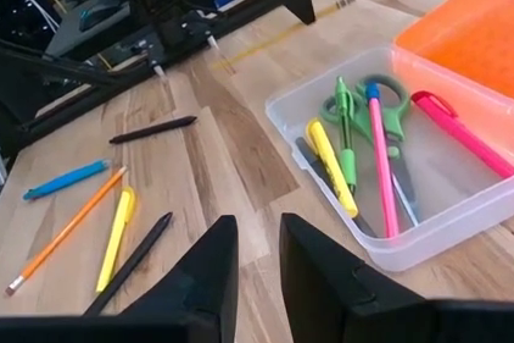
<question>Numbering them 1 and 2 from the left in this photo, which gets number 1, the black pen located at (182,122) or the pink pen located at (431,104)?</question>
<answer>The black pen.</answer>
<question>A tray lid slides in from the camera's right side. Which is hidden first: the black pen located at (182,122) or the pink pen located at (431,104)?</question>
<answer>The pink pen.</answer>
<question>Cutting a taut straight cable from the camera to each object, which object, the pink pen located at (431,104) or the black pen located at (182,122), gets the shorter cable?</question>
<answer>The pink pen.</answer>
